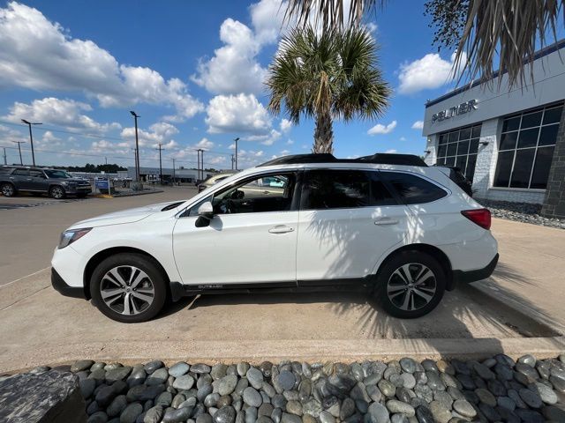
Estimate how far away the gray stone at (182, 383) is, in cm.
207.8
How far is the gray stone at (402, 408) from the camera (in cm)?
189.3
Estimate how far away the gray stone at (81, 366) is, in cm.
219.5
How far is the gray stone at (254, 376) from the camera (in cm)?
211.5
